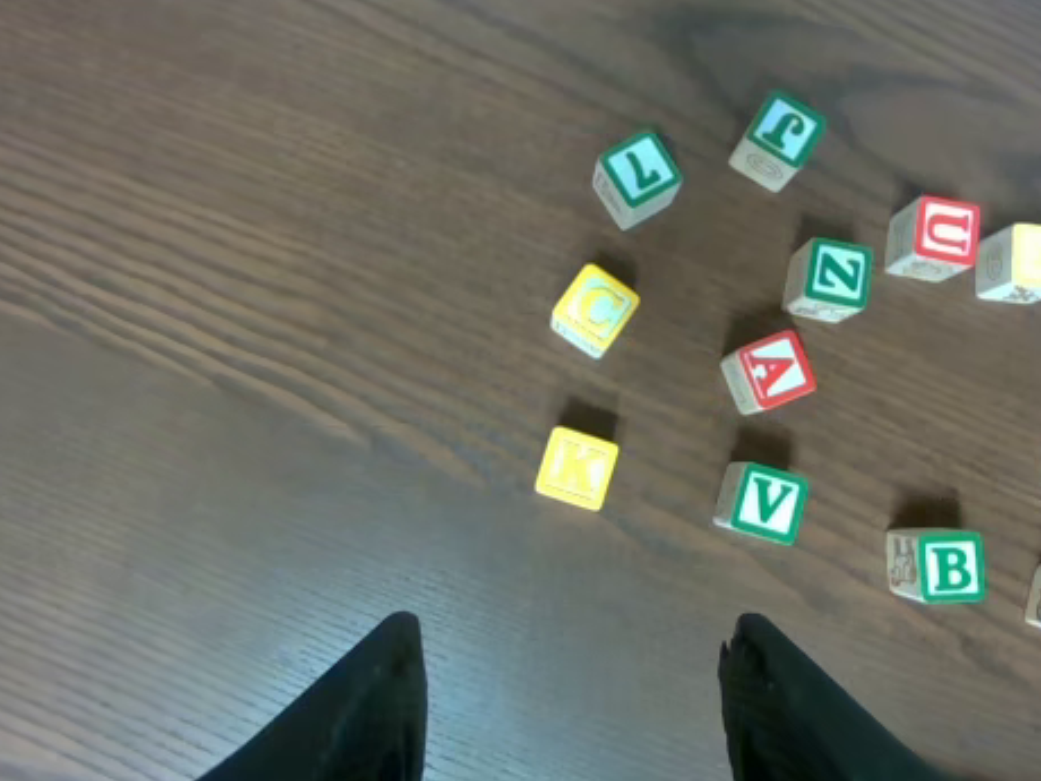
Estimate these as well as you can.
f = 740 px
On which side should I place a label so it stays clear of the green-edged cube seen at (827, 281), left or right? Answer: left
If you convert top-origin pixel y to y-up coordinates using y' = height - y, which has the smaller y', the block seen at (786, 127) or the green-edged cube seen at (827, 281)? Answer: the green-edged cube
